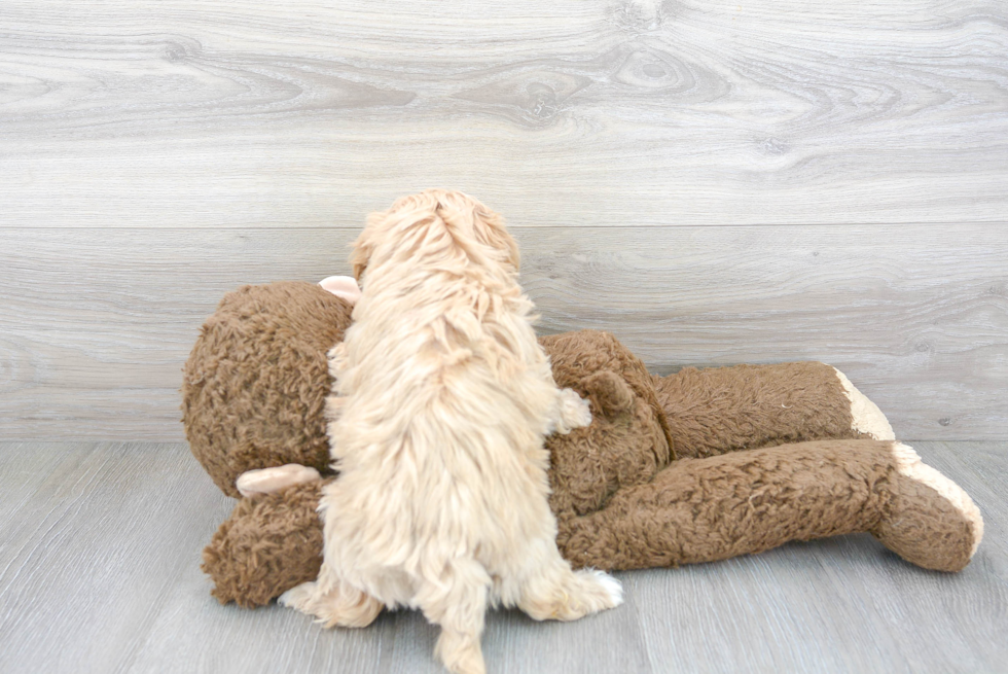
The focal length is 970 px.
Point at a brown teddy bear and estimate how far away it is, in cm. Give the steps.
Location: (602, 471)
Opposite edges: (188, 422), (972, 502)
Apparent size = √((972 − 188)² + (502 − 422)²) = 788 px
Real size ≈ 54.0 cm
Depth = focal length × real size / apparent size = 970 × 54.0 / 788 = 66.5 cm
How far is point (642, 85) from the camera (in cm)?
76.3
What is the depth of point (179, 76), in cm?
76.1
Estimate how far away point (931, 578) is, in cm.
66.5
